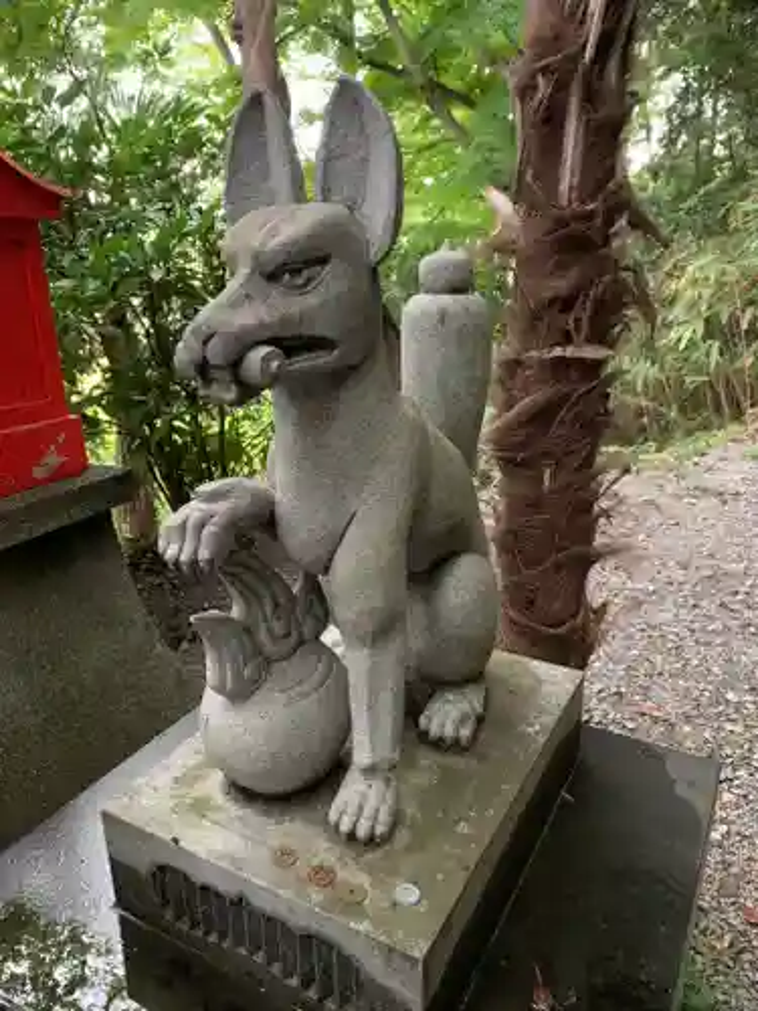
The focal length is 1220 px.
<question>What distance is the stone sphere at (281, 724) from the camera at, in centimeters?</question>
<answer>97.4 cm</answer>
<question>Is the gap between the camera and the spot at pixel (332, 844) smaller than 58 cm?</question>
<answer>No</answer>
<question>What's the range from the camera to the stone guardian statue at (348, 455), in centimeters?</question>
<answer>94.1 cm</answer>
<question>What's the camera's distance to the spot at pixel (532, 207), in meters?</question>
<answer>1.254 m</answer>
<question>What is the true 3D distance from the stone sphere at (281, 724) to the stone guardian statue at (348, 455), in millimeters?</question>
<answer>222 mm</answer>
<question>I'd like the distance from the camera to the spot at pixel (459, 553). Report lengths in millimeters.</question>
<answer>1070 mm</answer>
